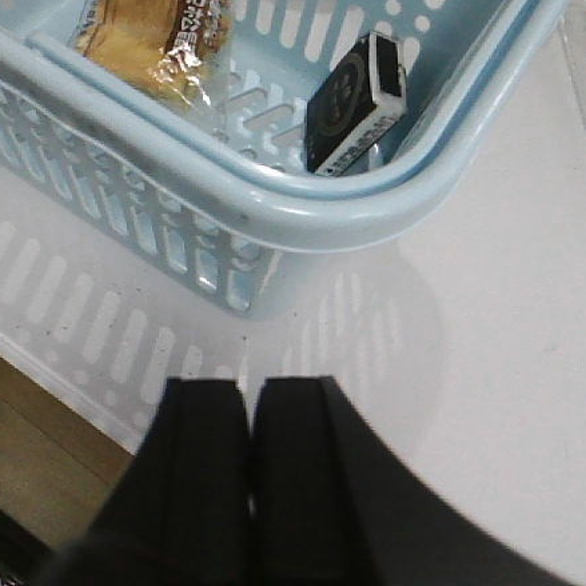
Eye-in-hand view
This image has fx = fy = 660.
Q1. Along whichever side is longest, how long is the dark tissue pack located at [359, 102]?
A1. 8.3 centimetres

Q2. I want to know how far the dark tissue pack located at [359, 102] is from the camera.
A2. 35.9 centimetres

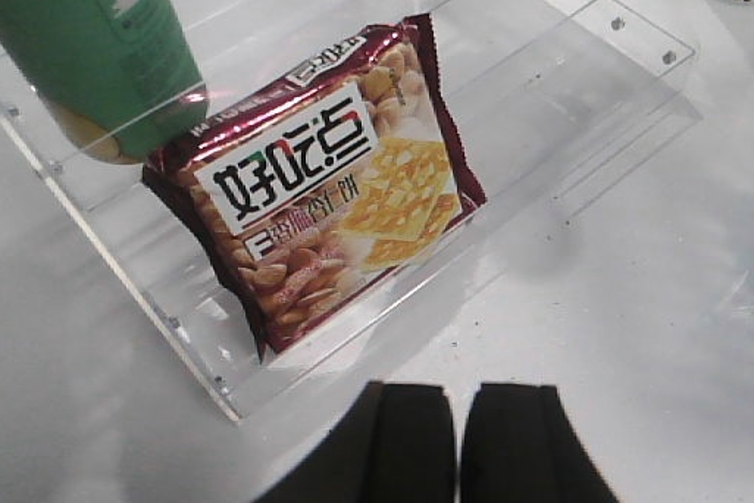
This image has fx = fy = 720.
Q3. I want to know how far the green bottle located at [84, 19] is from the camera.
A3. 26.4 centimetres

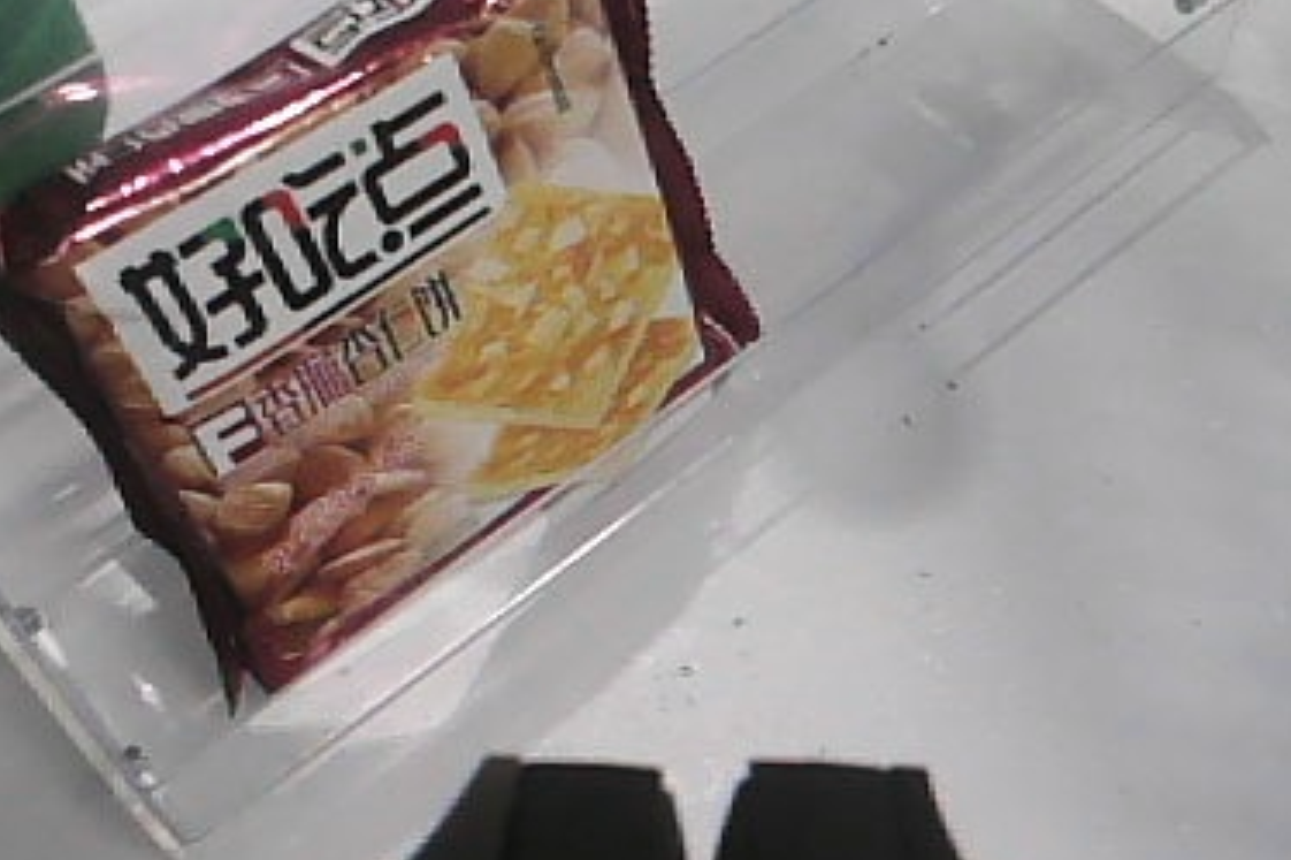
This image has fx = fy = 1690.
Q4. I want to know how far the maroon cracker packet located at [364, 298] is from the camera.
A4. 32.6 centimetres

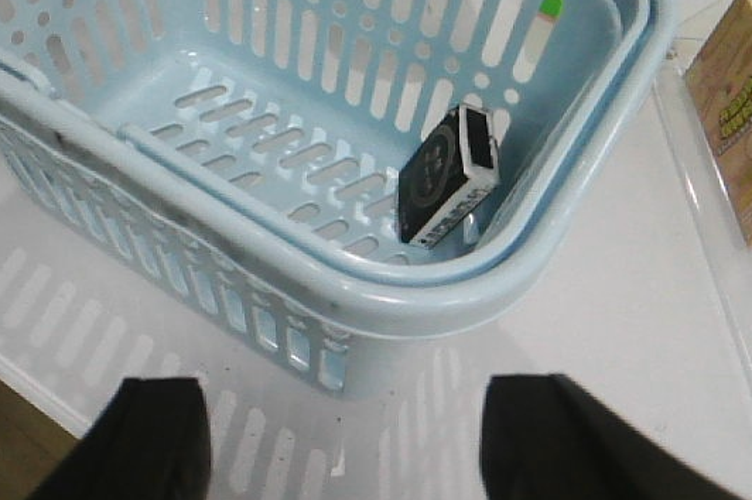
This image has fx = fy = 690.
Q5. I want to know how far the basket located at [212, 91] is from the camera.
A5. 48.5 centimetres

